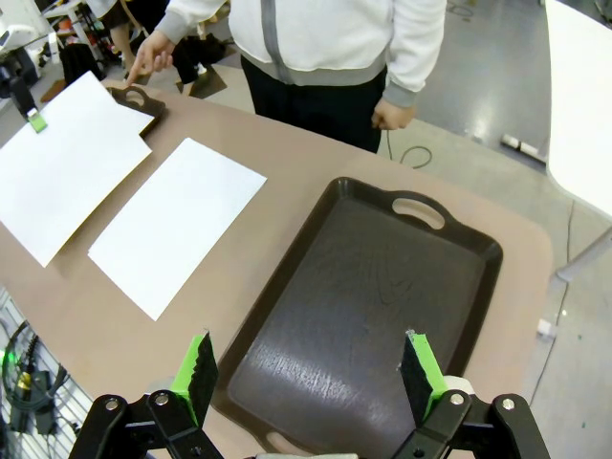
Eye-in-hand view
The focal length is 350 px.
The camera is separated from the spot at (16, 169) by 44.3 centimeters.
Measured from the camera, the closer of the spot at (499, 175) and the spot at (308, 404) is the spot at (308, 404).
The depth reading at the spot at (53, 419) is 53.0 centimeters.
